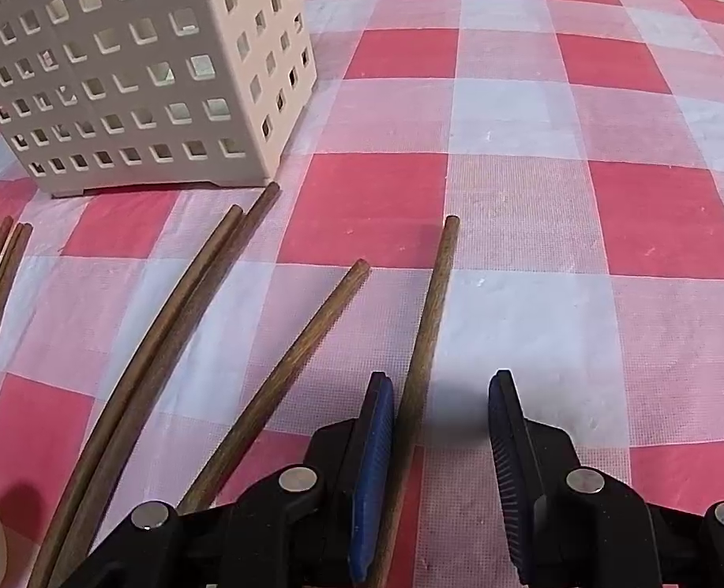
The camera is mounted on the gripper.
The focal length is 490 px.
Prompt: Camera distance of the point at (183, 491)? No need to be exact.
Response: That's 128 mm.

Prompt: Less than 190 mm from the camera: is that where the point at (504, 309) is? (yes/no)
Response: Yes.

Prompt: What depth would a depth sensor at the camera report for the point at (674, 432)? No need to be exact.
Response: I'd say 112 mm.

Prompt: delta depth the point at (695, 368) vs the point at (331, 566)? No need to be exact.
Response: Approximately 55 mm.

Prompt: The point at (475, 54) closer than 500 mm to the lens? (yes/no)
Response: Yes.

